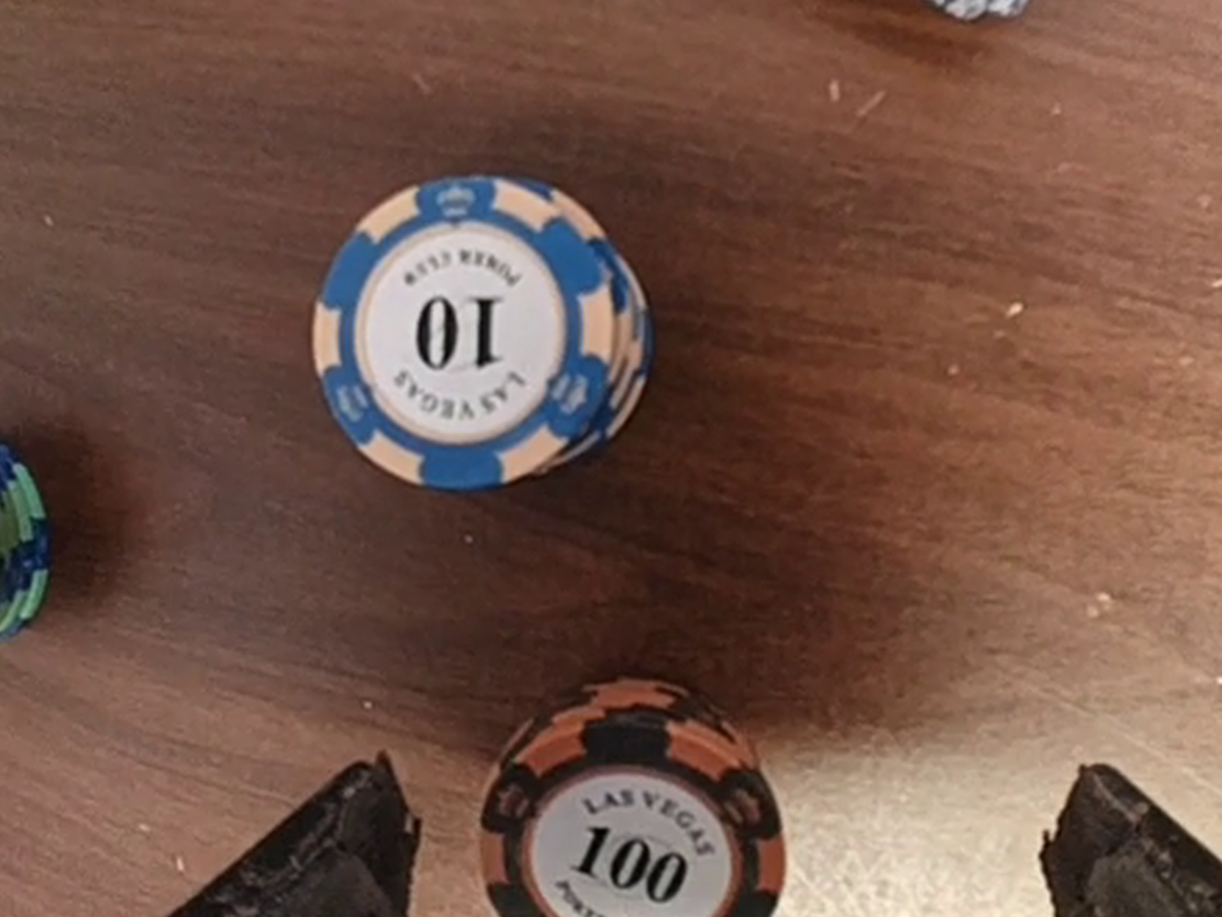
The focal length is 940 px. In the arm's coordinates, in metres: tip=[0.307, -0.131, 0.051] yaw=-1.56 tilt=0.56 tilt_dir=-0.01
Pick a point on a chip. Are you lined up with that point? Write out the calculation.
Chip: pixel (629, 829)
Spot straight below the gripper: (726, 784)
Gap right in the image ≈ -0.013 m
Gap up in the image ≈ -0.007 m
Image right, in the arm's axes = (cos(yaw), sin(yaw)) = (cos(-1.56), sin(-1.56)) = (0.011, -1.000)
Image up, in the arm's axes = (-sin(yaw), cos(yaw)) = (1.000, 0.011)
Move = gap right × image right + gap up × image up = -0.013 × (0.011, -1.000) + (-0.007) × (1.000, 0.011) = (-0.007, 0.013) m
Goal = tip + move = (0.307, -0.131) + (-0.007, 0.013) = (0.300, -0.118) m
Distance to move = √((-0.007)² + 0.013²) = 0.015 m
Lined up (within 0.02 m)? 0.015 < 0.02, so yes
